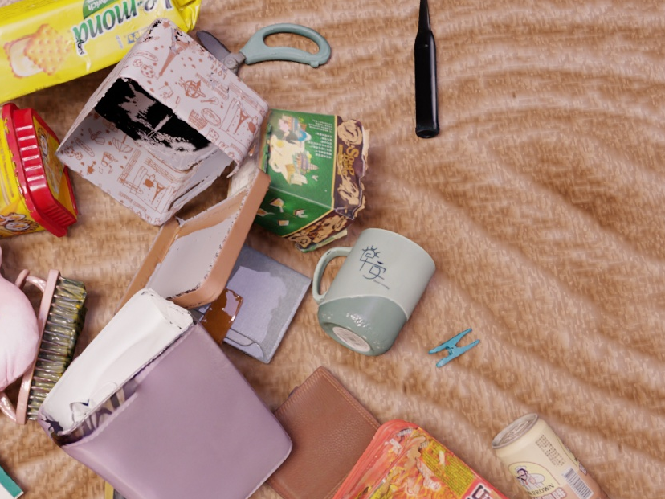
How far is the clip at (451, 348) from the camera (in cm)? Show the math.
Edge pixels: (436, 365), (480, 340)
True size ≈ 5.3 cm
Size in the image = √((480 - 436)² + (365 - 340)²) = 51 px
Focal length ≈ 740 px
Depth = focal length × true size / size in the image = 740 × 5.3 / 51 = 76.9 cm
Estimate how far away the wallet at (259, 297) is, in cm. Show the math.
Edge pixels: (279, 262), (235, 348)
True size ≈ 9.7 cm
Size in the image = √((279 - 235)² + (348 - 262)²) = 97 px
Depth = focal length × true size / size in the image = 740 × 9.7 / 97 = 74.0 cm
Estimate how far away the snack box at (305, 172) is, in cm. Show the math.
Edge pixels: (311, 112), (311, 251)
True size ≈ 13.5 cm
Size in the image = 251 - 112 = 139 px
Depth = focal length × true size / size in the image = 740 × 13.5 / 139 = 71.9 cm
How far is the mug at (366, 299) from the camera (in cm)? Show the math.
Edge pixels: (398, 233), (334, 340)
True size ≈ 12.5 cm
Size in the image = √((398 - 334)² + (340 - 233)²) = 125 px
Depth = focal length × true size / size in the image = 740 × 12.5 / 125 = 74.0 cm
